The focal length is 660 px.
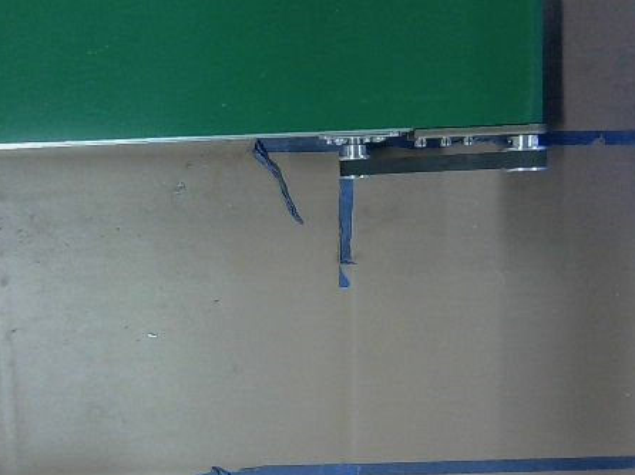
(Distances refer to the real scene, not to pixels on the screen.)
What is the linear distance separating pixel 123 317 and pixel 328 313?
0.147 metres

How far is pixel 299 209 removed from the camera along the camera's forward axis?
46.9 centimetres

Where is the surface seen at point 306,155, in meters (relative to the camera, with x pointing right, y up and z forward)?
(-0.008, 0.057, 0.466)

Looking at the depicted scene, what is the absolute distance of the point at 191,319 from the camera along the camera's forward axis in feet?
1.548

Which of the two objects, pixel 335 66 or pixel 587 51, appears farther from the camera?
pixel 587 51

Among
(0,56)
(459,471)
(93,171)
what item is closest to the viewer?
(0,56)

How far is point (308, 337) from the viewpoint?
1.563ft

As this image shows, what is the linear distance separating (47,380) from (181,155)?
0.624ft

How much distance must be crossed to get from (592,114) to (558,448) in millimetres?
243

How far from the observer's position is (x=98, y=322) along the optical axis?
469mm

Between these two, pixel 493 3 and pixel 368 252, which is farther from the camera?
pixel 368 252

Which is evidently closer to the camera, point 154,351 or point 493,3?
point 493,3

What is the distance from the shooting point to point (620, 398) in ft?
1.608

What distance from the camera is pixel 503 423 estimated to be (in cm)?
48.8

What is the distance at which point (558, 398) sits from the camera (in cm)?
48.8

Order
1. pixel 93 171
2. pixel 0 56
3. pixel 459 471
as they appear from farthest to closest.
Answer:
pixel 459 471
pixel 93 171
pixel 0 56

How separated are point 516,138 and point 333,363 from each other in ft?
0.655

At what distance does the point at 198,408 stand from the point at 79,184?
0.182 meters

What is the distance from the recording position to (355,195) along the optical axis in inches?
18.48

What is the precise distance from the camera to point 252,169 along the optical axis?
0.465 m

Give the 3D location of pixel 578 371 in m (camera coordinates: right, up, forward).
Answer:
(0.190, -0.098, 0.487)

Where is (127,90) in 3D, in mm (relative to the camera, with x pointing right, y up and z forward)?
(-112, 87, 390)

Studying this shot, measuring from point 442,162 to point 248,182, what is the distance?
13.7 cm
